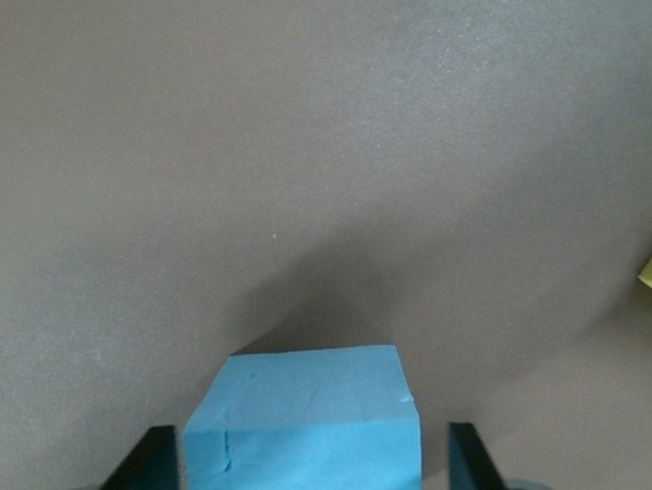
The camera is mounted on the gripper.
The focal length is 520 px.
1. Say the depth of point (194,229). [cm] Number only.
18.3
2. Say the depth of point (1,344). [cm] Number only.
18.9
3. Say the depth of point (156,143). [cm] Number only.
18.0
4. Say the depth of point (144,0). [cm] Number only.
17.5
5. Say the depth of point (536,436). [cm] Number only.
19.0
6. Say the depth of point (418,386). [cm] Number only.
18.9
